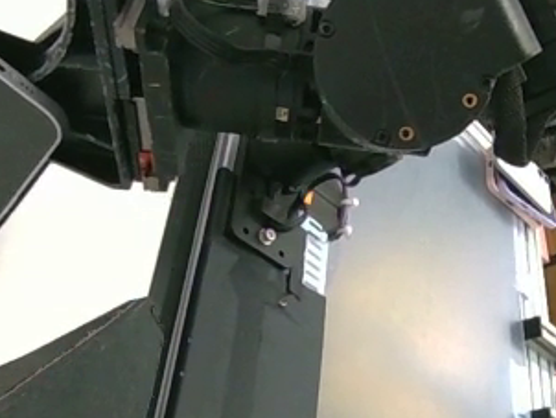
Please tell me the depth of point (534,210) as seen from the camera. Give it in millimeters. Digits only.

1025

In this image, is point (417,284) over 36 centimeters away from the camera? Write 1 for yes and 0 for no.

1

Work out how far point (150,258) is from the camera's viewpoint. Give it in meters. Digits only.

0.513

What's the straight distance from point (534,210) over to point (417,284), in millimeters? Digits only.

360

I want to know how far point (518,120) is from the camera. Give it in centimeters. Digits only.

27.6

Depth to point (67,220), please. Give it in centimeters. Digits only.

47.6

